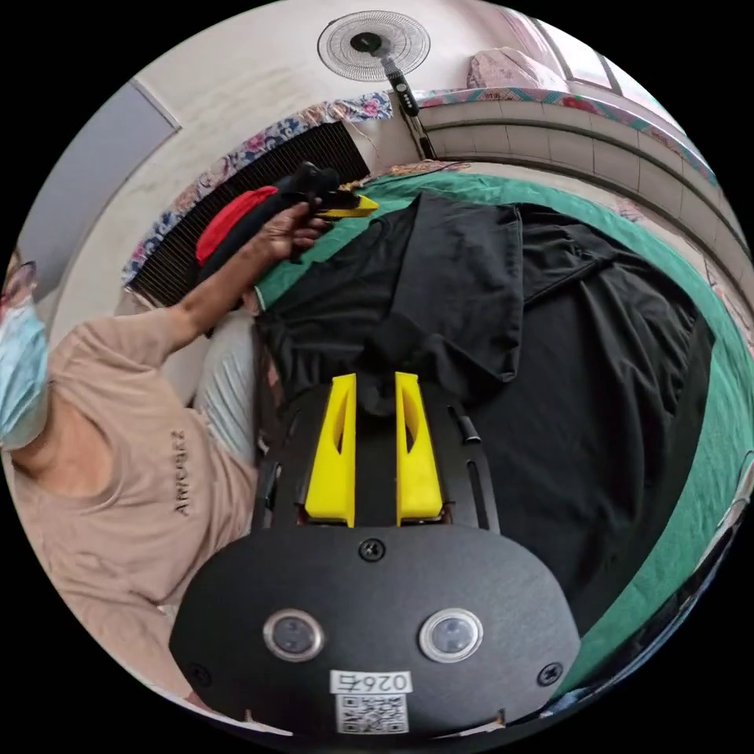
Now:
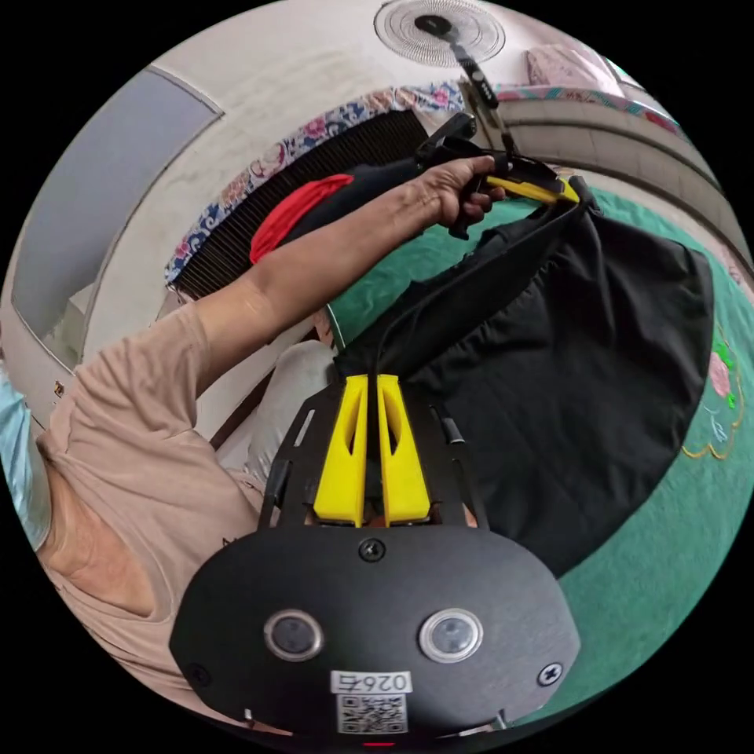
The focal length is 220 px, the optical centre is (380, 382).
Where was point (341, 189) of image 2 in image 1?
[267, 199]
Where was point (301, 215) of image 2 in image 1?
[236, 221]
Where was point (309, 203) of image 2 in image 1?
[243, 210]
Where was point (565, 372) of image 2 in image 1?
[395, 295]
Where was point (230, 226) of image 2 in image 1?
[180, 231]
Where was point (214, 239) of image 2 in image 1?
[166, 244]
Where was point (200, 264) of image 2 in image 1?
[153, 266]
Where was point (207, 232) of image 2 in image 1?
[161, 237]
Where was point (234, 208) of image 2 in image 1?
[184, 215]
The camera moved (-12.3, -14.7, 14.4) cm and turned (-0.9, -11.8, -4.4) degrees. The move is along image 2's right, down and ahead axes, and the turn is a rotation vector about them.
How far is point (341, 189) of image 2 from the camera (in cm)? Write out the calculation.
Same point in image 1: (267, 199)
Lens distortion: too large to triangulate
Estimated depth ≈ 47.6 cm
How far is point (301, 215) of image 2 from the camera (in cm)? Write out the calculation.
Same point in image 1: (236, 221)
Lens distortion: too large to triangulate
Estimated depth ≈ 51.2 cm
